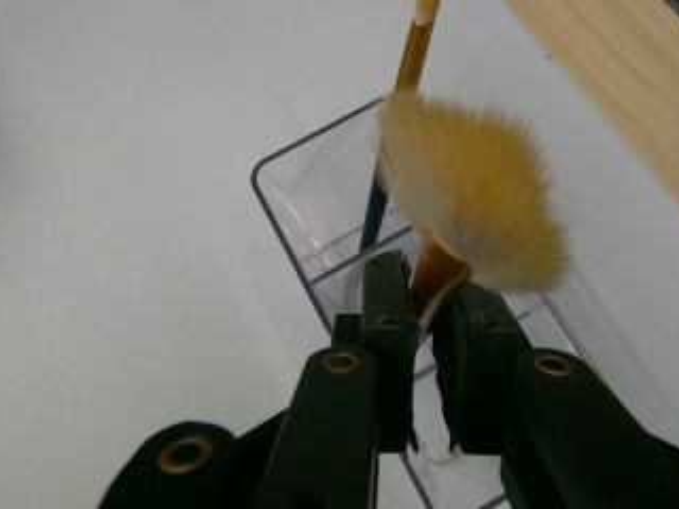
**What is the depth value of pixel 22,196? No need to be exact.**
291mm.

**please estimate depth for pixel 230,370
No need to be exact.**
242mm.

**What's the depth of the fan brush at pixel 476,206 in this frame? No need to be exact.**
78mm.

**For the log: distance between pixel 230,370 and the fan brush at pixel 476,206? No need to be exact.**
195mm.

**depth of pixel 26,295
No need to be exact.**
273mm.

